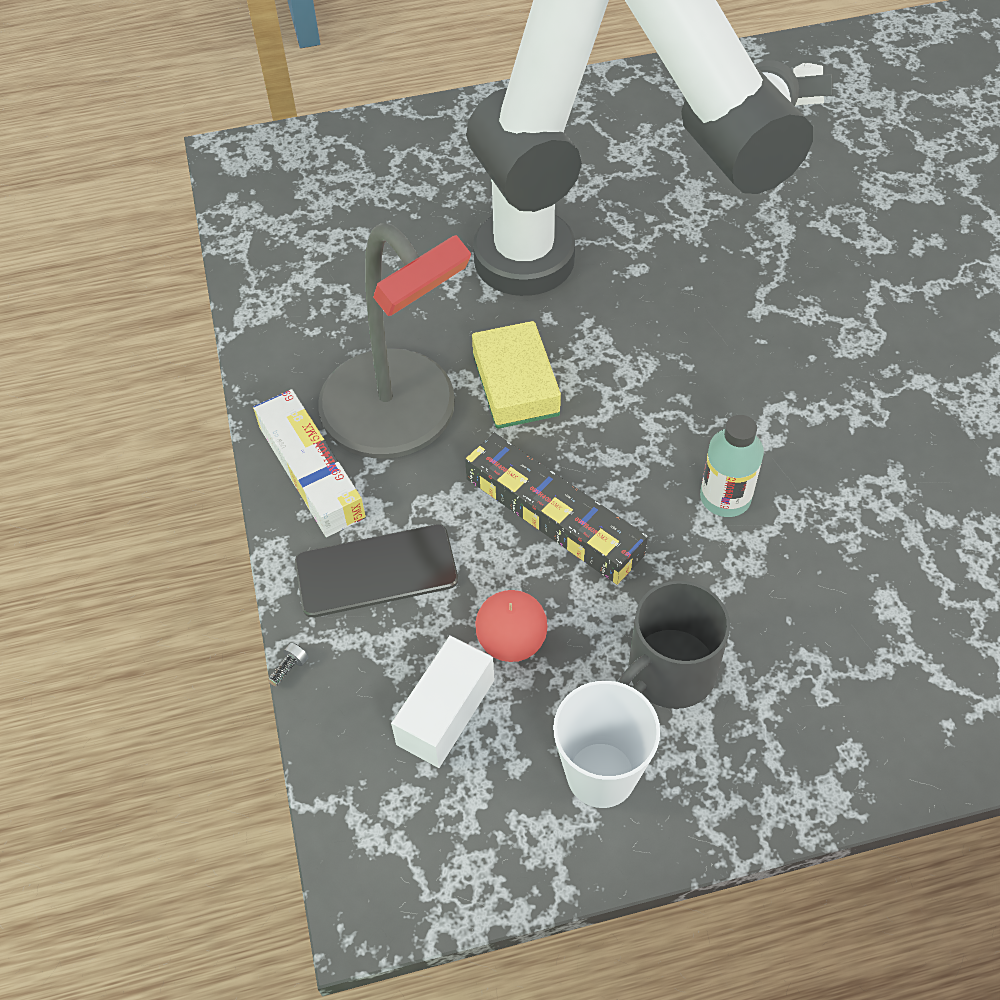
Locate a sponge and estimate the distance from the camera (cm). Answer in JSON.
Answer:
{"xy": [516, 375], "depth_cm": 131.1}

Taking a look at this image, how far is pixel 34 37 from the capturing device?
123.19 inches

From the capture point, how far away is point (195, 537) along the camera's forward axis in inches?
88.19

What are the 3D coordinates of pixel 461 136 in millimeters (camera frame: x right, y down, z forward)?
(-51, -480, 1596)

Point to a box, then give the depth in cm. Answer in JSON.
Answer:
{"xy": [556, 508], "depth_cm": 121.2}

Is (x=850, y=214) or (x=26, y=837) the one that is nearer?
(x=850, y=214)

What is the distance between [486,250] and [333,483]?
1.214 ft

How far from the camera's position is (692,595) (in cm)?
110.9

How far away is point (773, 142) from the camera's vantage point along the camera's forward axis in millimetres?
1178

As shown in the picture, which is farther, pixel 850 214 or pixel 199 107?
pixel 199 107

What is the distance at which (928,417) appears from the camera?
1313 millimetres

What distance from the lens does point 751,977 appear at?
5.833ft

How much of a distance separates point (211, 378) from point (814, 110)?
1.344 metres

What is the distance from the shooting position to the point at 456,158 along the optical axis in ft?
5.156

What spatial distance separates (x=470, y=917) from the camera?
1.023m

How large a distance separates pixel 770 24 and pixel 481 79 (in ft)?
2.503

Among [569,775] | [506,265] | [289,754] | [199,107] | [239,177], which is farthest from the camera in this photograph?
[199,107]

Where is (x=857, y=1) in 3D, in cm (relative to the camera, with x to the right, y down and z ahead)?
(92.6, -129.2, 313.0)

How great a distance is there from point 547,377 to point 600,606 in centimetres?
27.0
